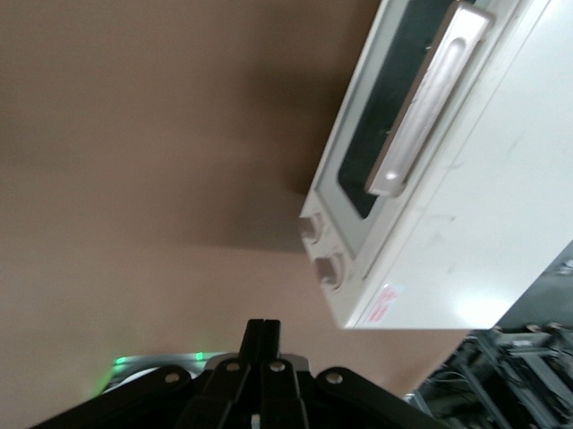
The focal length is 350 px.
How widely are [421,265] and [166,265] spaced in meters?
0.350

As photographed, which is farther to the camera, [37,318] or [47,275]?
[37,318]

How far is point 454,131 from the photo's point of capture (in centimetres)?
23.2

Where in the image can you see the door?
(393, 117)

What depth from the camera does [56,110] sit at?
1.128 feet

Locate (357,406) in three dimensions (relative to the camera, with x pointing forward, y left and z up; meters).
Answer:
(0.089, -0.018, -0.050)

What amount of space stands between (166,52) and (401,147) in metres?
0.251

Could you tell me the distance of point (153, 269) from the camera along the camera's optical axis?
1.611 feet

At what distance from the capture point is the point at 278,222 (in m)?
0.502

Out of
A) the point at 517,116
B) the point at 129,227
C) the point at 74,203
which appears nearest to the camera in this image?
the point at 517,116

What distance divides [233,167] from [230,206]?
5.9 centimetres

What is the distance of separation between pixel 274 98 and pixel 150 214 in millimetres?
212

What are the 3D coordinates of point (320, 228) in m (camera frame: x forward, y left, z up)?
(0.401, -0.034, -0.015)

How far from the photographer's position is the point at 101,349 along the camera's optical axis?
1.826 ft

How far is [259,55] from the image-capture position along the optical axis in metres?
0.365

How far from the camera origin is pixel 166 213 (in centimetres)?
44.5

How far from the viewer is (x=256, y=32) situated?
13.85 inches
